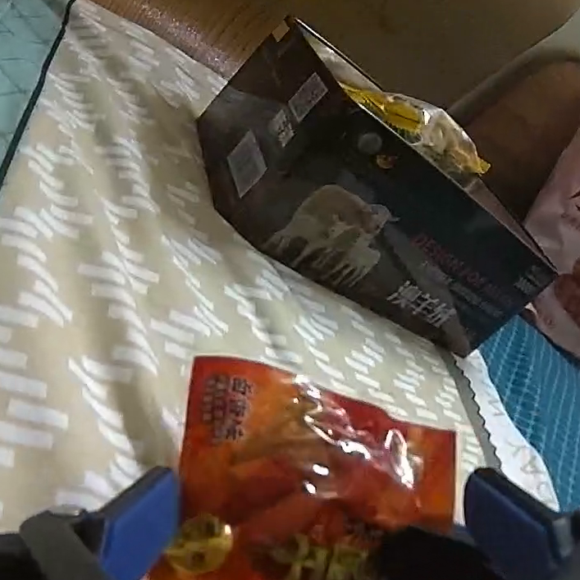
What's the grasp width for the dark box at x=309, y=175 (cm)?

7.9 centimetres

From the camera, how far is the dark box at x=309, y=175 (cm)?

25.1 centimetres

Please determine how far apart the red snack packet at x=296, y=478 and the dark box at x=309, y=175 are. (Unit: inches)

5.8 inches

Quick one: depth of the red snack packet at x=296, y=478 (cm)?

14.3 centimetres

